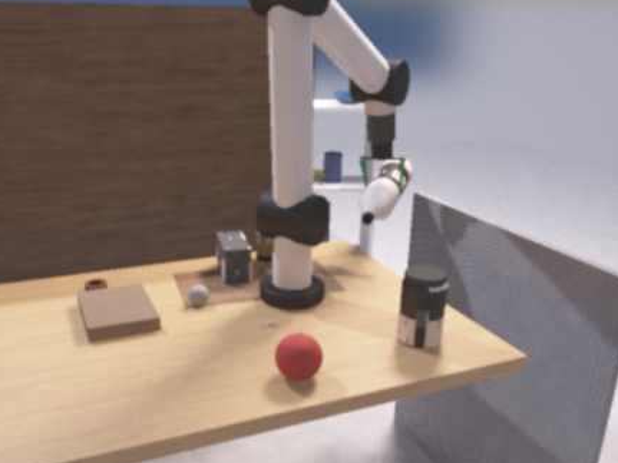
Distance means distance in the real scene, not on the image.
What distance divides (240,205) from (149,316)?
0.697m

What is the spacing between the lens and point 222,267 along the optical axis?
4.613ft

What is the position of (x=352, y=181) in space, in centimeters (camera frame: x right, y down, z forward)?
(16.8, -19.7, 251.3)

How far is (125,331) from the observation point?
1.140 m

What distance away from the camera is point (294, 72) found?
1.139 m

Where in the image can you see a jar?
(422, 306)

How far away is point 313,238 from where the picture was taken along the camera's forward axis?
49.11 inches

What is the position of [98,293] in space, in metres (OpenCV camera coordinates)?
(-0.431, 0.126, 1.259)

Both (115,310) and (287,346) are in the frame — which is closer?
(287,346)

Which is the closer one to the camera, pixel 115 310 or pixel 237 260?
pixel 115 310

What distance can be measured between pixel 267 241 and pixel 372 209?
272mm

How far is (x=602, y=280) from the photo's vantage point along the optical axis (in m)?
1.223

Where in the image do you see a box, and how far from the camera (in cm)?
(118, 313), 117.2 cm

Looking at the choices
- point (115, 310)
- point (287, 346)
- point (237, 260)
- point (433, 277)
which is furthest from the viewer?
point (237, 260)

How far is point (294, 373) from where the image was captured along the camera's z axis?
3.229ft

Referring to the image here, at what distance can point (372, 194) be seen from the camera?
1597 millimetres

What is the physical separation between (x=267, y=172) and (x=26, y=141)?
64.6cm

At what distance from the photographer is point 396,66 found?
1.486m

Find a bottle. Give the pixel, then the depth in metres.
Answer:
[384,192], 1.600 metres

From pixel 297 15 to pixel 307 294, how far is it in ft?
1.725
